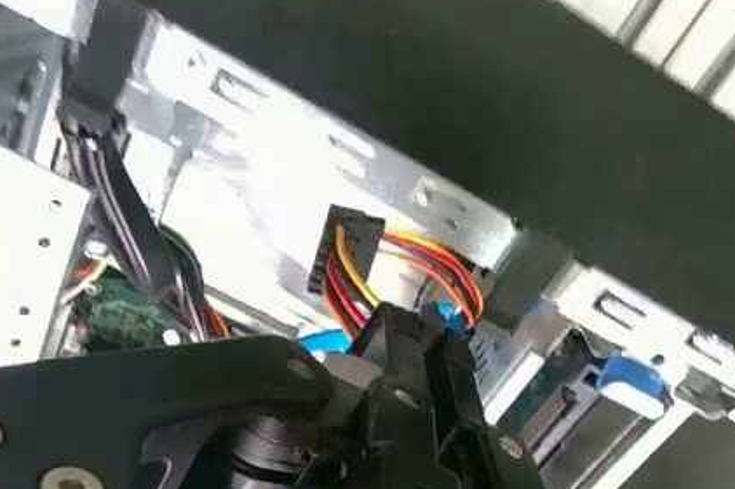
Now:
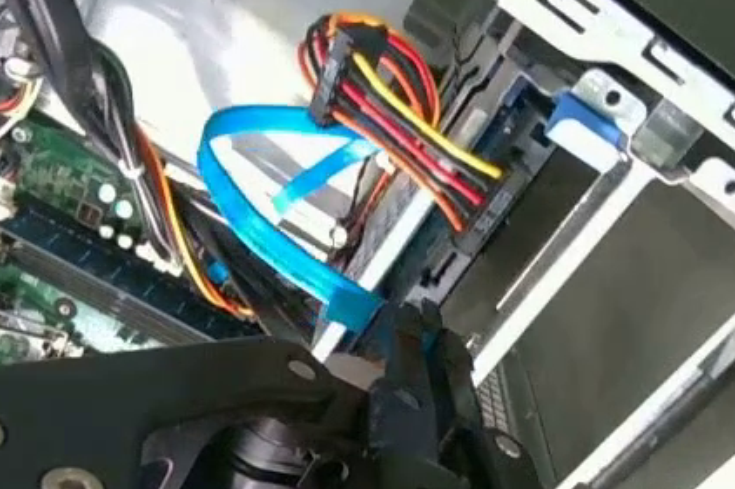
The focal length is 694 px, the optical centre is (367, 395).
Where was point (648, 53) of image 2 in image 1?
[691, 341]
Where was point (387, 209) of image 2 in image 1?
hidden
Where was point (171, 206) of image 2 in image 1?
hidden
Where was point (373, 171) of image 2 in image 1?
hidden
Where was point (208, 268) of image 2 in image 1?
hidden
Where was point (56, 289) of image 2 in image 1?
hidden
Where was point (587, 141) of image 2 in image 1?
[636, 398]
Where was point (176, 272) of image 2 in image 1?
hidden
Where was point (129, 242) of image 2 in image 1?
hidden
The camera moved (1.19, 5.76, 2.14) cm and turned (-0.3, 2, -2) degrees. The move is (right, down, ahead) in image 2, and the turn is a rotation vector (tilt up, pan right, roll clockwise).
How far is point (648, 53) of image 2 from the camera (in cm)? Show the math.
In image 1: (691, 341)
Lens distortion: small
Without the rotation = (691, 341) rotated by (0.3, -2, 2) degrees = (664, 349)
Shift in y = 349 - 53 = 296 px
Pixels from centre = 349 - 395 = -46 px
Depth = (focal length * move down - pixels from centre * move ahead) / shift = (694 * 5.76 - (-46) * 2.14) / 296 = (3997.44 - (-98.44)) / 296 = 4095.88 / 296 = 13.8 cm
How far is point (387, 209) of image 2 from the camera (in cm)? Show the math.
In image 1: hidden, so can't triangulate
Depth by eye ≈ 22.0 cm
